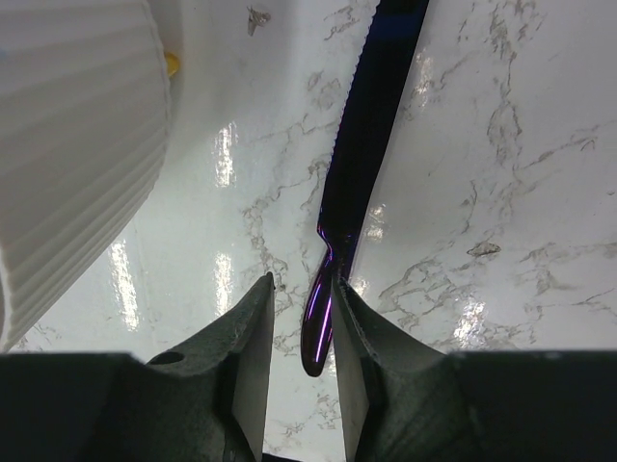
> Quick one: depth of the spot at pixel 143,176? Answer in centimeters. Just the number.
11.6
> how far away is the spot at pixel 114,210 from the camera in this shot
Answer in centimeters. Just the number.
10.5
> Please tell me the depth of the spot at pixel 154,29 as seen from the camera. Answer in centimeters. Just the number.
10.9
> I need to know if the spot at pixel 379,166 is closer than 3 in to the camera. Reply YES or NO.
NO
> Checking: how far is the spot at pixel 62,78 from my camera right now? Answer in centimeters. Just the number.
7.5
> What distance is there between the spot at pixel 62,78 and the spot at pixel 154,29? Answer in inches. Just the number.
1.7
